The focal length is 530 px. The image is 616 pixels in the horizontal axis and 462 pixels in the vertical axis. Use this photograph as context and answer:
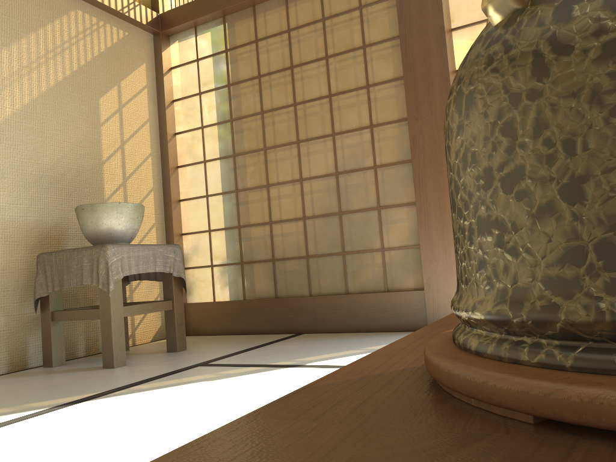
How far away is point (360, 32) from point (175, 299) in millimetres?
1946

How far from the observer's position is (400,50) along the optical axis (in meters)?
3.17

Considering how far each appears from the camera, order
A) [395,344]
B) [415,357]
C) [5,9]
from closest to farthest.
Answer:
[415,357] < [395,344] < [5,9]

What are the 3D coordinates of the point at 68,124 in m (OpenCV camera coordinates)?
(-1.44, -0.64, 3.22)

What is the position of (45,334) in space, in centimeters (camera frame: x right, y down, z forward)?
(-136, 54, 275)

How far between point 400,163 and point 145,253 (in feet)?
5.01

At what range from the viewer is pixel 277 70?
140 inches

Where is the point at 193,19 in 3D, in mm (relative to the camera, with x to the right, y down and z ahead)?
(-815, -1505, 3796)

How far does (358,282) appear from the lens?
3.25 m

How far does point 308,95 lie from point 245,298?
4.64ft

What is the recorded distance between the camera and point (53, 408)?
69.7 inches

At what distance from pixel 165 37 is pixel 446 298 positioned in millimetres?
2775

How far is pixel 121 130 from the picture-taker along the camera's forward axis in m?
3.59

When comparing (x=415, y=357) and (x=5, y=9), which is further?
(x=5, y=9)

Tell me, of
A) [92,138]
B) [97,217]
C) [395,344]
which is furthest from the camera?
[92,138]

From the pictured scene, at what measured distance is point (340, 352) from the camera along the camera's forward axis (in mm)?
2453

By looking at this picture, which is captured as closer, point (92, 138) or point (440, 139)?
point (440, 139)

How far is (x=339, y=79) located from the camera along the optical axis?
3.35 meters

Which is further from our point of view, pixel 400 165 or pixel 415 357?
pixel 400 165

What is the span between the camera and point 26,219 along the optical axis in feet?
9.55

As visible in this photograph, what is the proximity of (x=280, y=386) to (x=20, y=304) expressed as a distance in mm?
1754

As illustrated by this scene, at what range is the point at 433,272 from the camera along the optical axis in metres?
2.95

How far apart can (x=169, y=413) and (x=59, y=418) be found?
35 centimetres
